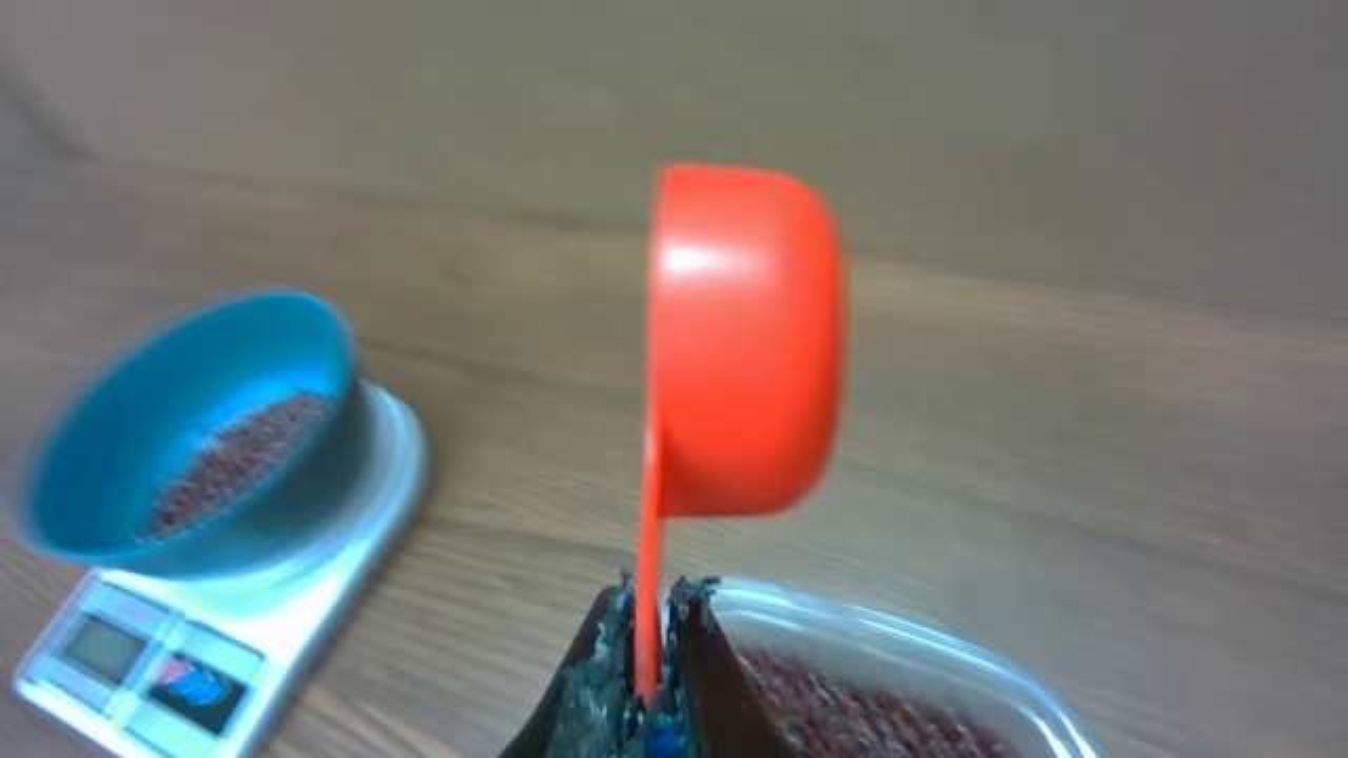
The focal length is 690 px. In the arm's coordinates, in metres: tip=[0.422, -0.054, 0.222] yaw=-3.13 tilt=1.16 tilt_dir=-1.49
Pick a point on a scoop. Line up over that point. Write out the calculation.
Scoop: at (746, 255)
Spot straight below the gripper: (667, 626)
Offset right in the picture: about 0.016 m
Offset up in the picture: about 0.038 m
Picture right, in the arm's axes = (cos(yaw), sin(yaw)) = (cos(-3.13), sin(-3.13)) = (-1.000, -0.012)
Picture up, in the arm's axes = (-sin(yaw), cos(yaw)) = (0.012, -1.000)
Move = offset right * picture right + offset up * picture up = 0.016 * (-1.000, -0.012) + 0.038 * (0.012, -1.000) = (-0.016, -0.038) m
New position = tip + move = (0.422, -0.054) + (-0.016, -0.038) = (0.406, -0.092) m
Distance to move = sqrt((-0.016)^2 + (-0.038)^2) = 0.041 m
Lined up to begin with (within 0.02 m)? 0.041 >= 0.02, so no
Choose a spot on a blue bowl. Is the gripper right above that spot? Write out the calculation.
Blue bowl: at (264, 346)
Spot straight below the gripper: (667, 626)
Offset right in the picture: about -0.276 m
Offset up in the picture: about 0.249 m
Picture right, in the arm's axes = (cos(yaw), sin(yaw)) = (cos(-3.13), sin(-3.13)) = (-1.000, -0.012)
Picture up, in the arm's axes = (-sin(yaw), cos(yaw)) = (0.012, -1.000)
Move = offset right * picture right + offset up * picture up = -0.276 * (-1.000, -0.012) + 0.249 * (0.012, -1.000) = (0.279, -0.246) m
New position = tip + move = (0.422, -0.054) + (0.279, -0.246) = (0.701, -0.300) m
Distance to move = sqrt(0.279^2 + (-0.246)^2) = 0.372 m
Lined up (within 0.02 m)? 0.372 >= 0.02, so no
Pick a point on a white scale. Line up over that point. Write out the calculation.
White scale: at (165, 660)
Spot straight below the gripper: (667, 626)
Offset right in the picture: about -0.297 m
Offset up in the picture: about 0.082 m (measured in the arm's xy plane; from this camera angle, the point appears below the landing spot)
Picture right, in the arm's axes = (cos(yaw), sin(yaw)) = (cos(-3.13), sin(-3.13)) = (-1.000, -0.012)
Picture up, in the arm's axes = (-sin(yaw), cos(yaw)) = (0.012, -1.000)
Move = offset right * picture right + offset up * picture up = -0.297 * (-1.000, -0.012) + 0.082 * (0.012, -1.000) = (0.298, -0.078) m
New position = tip + move = (0.422, -0.054) + (0.298, -0.078) = (0.720, -0.132) m
Distance to move = sqrt(0.298^2 + (-0.078)^2) = 0.308 m
Lined up to begin with (within 0.02 m)? 0.308 >= 0.02, so no
